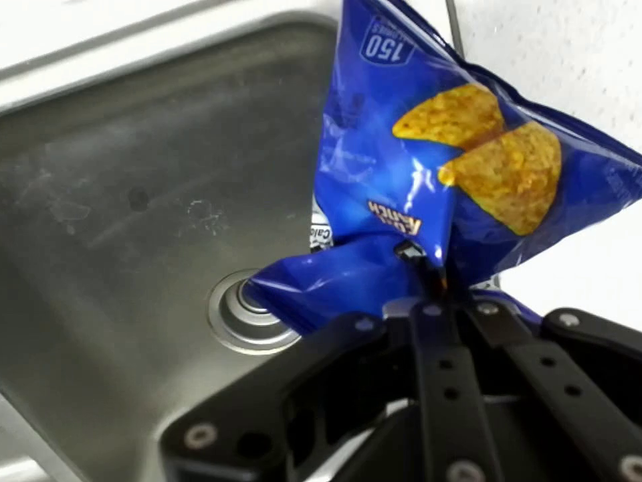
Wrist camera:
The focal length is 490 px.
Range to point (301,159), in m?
Around 0.455 meters.
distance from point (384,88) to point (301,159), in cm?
Roughly 31.6 centimeters in a straight line.
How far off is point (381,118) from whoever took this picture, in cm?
About 14.3 centimeters from the camera.
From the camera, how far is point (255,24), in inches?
I'd estimate 11.2 inches.
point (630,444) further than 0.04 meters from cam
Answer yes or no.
Yes
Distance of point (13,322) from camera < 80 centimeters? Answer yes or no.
Yes
